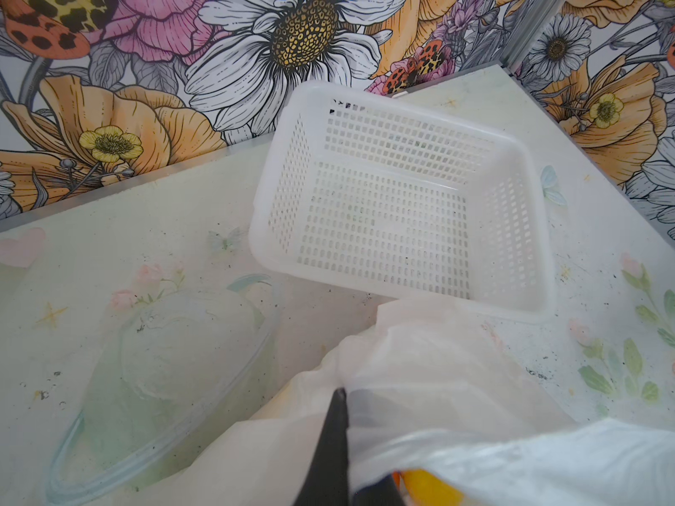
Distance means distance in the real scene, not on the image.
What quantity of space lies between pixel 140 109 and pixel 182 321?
253 millimetres

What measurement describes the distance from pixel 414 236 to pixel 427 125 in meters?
0.155

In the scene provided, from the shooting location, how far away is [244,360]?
348 mm

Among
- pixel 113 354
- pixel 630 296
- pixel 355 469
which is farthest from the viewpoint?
pixel 630 296

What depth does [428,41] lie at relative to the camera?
51.3 centimetres

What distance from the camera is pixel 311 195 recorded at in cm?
43.5

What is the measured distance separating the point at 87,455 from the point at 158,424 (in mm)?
63

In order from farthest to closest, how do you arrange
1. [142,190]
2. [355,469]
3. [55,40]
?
[142,190], [55,40], [355,469]

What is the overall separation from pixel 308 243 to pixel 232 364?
169 mm

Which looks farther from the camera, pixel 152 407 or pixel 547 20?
pixel 547 20

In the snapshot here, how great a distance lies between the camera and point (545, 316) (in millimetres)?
307

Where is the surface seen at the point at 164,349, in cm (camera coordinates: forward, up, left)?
(34.2, -10.4, 19.9)

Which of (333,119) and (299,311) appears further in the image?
(333,119)

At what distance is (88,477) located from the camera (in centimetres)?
29.4

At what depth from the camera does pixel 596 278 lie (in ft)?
1.515

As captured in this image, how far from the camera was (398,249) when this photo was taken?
42.5 centimetres

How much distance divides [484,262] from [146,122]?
502 millimetres

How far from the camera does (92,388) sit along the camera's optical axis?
32.0 cm

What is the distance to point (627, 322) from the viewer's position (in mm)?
439

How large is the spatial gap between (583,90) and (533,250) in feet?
1.669

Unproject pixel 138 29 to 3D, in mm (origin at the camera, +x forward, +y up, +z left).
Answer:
(295, 216, 204)

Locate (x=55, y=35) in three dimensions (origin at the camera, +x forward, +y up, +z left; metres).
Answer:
(0.269, 0.189, 0.261)

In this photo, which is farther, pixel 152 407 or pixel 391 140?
pixel 391 140
